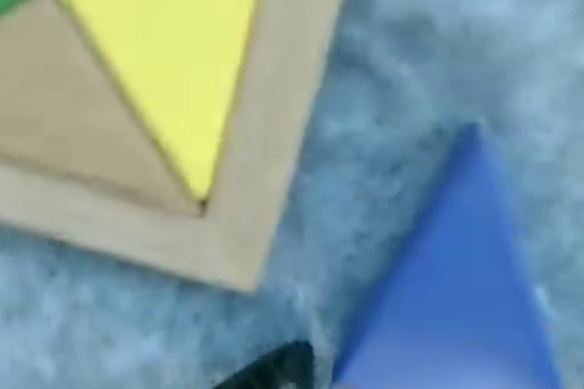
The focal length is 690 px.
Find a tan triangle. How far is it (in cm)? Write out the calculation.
Location: (22, 94)
Edge pixels: (23, 164), (67, 16)
Span in the image = √((67 − 23)² + (164 − 16)²) = 154 px
True span ≈ 2.3 cm
Depth = focal length × true span / span in the image = 690 × 2.3 / 154 = 10.3 cm
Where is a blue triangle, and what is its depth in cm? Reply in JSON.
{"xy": [448, 346], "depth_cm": 10.8}
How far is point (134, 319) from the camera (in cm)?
11.6
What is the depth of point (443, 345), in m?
0.107
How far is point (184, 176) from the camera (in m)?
0.099
